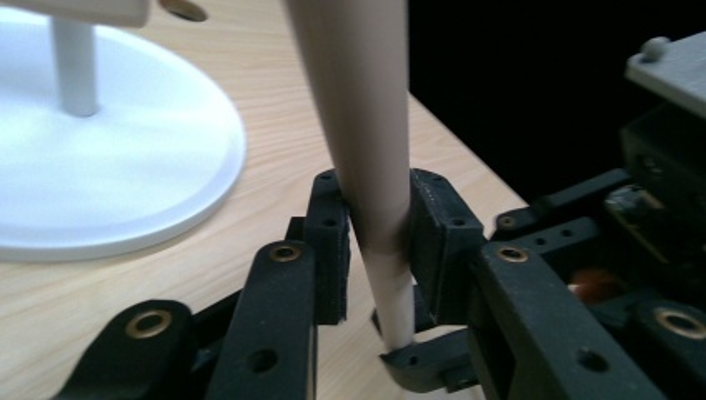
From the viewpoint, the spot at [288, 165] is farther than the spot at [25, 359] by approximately 15.3 cm.
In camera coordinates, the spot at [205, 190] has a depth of 23.1 cm.
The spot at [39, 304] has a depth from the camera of 16.1 cm.
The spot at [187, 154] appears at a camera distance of 24.4 cm.
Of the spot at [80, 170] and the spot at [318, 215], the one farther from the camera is the spot at [80, 170].
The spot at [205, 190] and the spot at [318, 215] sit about 16.7 cm from each other.
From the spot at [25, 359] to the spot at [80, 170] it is 9.9 cm.
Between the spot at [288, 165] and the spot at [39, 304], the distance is 18.1 cm.
